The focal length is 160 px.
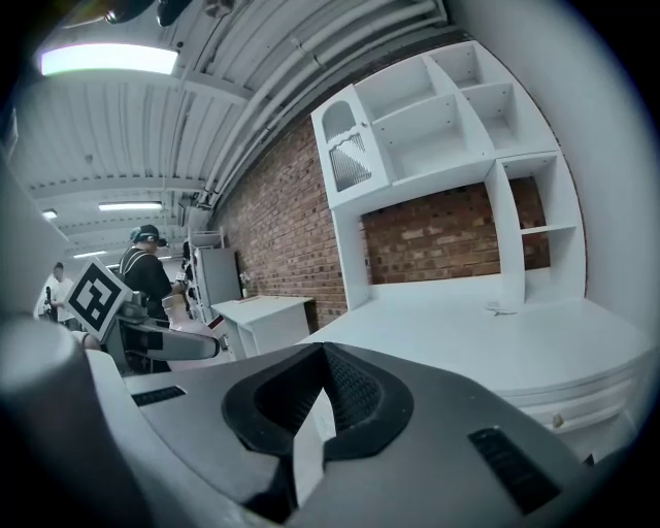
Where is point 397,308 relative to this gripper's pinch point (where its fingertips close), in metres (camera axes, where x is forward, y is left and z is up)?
(0.554, -0.324, -0.153)

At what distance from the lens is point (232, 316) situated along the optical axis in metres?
1.055

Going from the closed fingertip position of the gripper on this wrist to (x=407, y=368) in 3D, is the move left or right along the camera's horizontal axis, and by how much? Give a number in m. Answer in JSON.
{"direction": "right", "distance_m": 0.048}

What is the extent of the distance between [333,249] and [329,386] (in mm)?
1049

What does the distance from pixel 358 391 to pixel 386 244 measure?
90.0cm

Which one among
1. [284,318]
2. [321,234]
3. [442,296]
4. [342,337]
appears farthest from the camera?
[321,234]

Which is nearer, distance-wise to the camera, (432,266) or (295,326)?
(432,266)

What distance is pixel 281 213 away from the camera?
1.447 m

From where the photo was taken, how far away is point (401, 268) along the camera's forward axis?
844 mm

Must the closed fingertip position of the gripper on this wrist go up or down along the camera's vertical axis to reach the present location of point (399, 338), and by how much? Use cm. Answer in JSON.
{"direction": "down", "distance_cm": 17.9}

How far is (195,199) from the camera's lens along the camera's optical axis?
2313 mm

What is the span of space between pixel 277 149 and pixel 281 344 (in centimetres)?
184.0

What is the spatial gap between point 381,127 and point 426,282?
2.546 feet

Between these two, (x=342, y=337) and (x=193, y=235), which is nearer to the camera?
(x=342, y=337)

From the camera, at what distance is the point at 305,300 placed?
1236 millimetres

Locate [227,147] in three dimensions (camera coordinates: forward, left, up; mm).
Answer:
(1329, 1133, 1304)

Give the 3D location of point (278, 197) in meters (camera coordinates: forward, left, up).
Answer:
(1.442, 0.488, 0.659)

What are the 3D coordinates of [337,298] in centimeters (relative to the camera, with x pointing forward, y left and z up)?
(115.1, -7.3, -26.3)

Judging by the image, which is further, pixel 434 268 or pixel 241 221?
pixel 241 221

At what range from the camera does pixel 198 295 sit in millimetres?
2022

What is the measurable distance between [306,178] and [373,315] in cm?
114.5

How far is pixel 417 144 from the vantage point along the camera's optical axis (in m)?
0.630

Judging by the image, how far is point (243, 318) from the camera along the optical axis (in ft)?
3.151

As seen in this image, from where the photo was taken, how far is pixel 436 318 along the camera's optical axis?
0.483 metres

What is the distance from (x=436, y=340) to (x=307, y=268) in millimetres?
1070

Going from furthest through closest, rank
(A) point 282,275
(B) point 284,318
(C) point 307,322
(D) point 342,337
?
(A) point 282,275 > (C) point 307,322 > (B) point 284,318 > (D) point 342,337

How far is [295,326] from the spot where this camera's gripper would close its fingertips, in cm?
113.7
